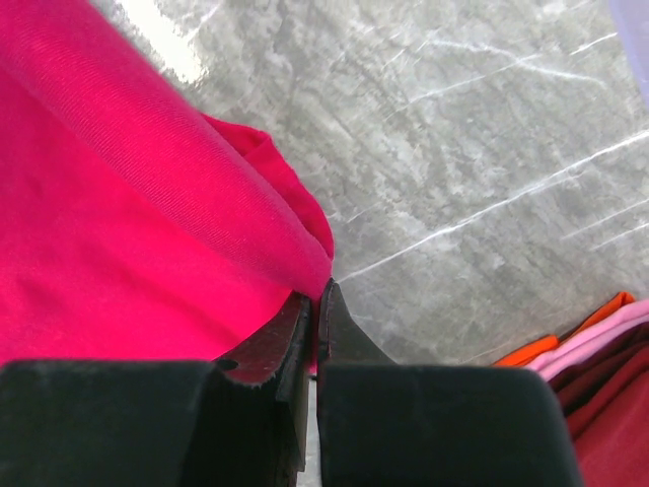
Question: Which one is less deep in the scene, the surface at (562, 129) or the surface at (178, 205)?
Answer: the surface at (178, 205)

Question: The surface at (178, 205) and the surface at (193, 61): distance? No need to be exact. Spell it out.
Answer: ninety-four millimetres

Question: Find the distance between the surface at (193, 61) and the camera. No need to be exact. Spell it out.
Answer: one hundred eighty-five millimetres

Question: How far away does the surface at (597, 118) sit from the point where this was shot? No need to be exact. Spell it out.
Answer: two hundred forty millimetres

